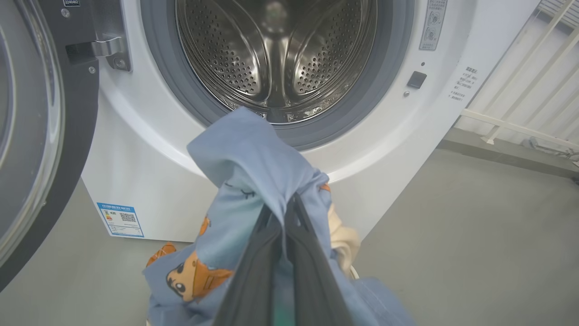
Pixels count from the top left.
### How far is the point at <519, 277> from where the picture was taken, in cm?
65.1 cm.

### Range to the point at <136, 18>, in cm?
23.1 cm.

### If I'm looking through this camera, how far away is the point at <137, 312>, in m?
0.386 m.

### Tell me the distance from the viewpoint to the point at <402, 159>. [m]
0.389 m.

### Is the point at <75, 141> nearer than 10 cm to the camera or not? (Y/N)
N.

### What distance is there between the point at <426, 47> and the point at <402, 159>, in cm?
18.1 cm.

